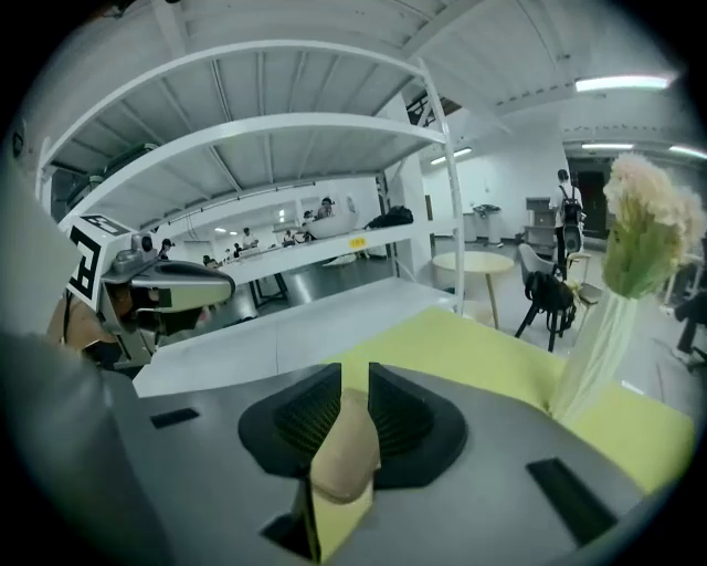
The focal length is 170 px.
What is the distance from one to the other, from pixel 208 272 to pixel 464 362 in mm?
477

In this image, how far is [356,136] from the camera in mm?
542

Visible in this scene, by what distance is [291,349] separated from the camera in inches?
26.18

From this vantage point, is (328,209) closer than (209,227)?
Yes

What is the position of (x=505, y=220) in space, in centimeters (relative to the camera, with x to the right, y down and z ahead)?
(334.0, -140.1, 283.2)

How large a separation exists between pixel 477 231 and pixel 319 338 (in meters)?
4.432

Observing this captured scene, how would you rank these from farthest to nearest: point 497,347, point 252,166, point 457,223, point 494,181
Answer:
point 494,181, point 457,223, point 252,166, point 497,347

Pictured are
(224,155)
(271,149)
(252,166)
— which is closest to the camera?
(224,155)

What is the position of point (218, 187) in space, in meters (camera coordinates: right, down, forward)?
(-0.706, -0.498, 0.649)

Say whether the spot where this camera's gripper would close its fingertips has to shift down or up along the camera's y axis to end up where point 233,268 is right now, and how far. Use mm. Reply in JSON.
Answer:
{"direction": "up", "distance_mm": 97}

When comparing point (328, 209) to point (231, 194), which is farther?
point (328, 209)

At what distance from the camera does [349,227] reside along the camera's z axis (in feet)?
2.754

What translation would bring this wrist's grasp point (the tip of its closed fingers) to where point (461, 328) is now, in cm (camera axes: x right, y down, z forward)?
(30.1, 7.2, 30.3)

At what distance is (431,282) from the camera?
1.369 meters

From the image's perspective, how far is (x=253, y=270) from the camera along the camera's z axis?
0.434 m

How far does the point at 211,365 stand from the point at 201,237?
6564mm

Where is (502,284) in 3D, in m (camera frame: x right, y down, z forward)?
(2.027, 0.014, 1.864)

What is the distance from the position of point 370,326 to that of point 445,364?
450 mm

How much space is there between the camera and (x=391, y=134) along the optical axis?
551 mm

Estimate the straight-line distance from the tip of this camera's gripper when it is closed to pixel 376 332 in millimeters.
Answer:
620

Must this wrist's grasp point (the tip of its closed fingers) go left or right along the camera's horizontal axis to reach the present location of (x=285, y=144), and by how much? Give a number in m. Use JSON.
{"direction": "left", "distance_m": 0.248}

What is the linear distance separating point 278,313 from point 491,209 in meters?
4.267

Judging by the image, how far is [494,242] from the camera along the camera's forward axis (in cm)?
305.0

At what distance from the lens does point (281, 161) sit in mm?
632

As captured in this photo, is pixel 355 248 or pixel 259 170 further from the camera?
pixel 259 170

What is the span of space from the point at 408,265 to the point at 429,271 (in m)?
0.216

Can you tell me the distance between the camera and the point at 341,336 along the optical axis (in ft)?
2.332
